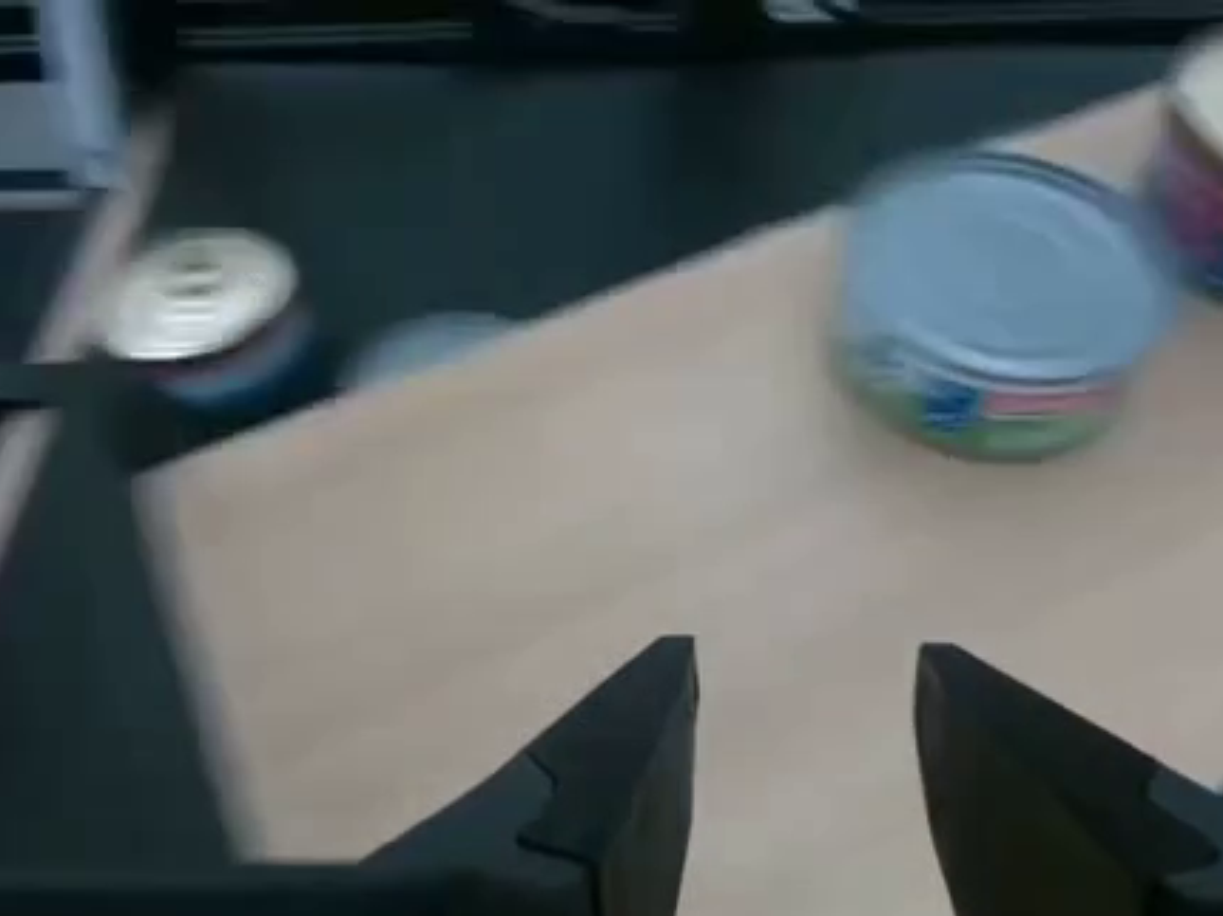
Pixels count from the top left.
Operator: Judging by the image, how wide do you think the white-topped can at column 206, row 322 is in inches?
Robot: 3.4 inches.
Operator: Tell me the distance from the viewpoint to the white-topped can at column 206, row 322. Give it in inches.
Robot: 16.1 inches.
